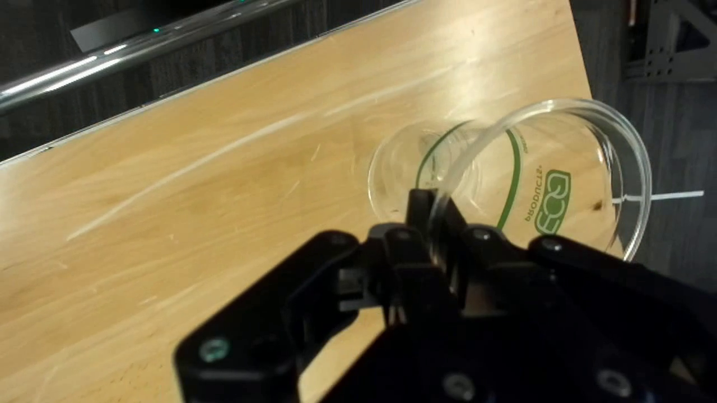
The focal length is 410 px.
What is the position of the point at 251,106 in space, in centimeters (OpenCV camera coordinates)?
(-9.6, -8.7, 37.0)

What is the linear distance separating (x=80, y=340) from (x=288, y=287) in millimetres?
358

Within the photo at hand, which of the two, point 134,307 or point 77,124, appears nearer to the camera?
point 134,307

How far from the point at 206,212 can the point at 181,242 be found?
0.035 meters

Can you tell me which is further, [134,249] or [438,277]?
[134,249]

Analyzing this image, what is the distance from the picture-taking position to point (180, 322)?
378 millimetres

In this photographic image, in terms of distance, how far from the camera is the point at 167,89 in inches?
47.23

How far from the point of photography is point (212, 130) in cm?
36.4

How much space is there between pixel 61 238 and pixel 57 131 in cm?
101.6

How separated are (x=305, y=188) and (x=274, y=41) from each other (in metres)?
1.011

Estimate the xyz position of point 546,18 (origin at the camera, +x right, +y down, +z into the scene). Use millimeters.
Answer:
(195, -192, 427)

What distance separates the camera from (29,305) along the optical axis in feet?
1.137

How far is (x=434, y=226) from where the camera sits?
148 mm

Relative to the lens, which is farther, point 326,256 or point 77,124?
point 77,124

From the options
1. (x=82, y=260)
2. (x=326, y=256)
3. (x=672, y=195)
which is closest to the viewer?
(x=326, y=256)

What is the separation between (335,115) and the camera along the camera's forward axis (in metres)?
0.388

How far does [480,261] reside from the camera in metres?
0.111

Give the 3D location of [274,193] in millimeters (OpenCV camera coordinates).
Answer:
(-79, -9, 384)

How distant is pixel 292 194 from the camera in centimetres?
38.8

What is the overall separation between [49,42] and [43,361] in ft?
3.539

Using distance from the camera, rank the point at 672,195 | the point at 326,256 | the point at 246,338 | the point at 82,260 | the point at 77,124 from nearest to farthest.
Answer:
the point at 246,338 → the point at 326,256 → the point at 82,260 → the point at 77,124 → the point at 672,195

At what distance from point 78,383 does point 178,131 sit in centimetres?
23.9

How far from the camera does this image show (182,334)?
14.96 inches
